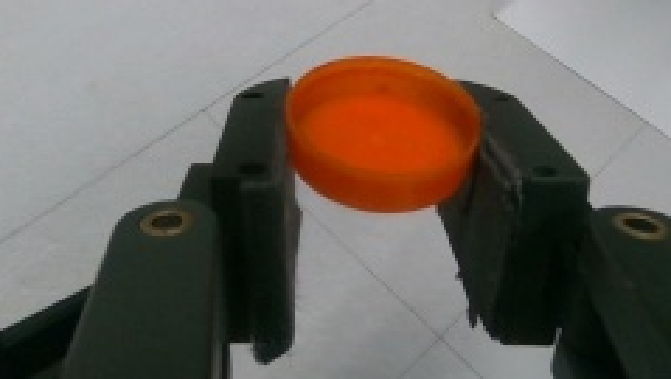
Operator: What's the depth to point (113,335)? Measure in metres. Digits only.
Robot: 0.061
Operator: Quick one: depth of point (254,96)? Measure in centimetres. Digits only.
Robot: 10.8
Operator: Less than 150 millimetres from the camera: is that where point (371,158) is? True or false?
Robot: true
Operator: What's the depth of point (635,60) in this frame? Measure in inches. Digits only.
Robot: 7.8
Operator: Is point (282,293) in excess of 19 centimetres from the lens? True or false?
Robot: false
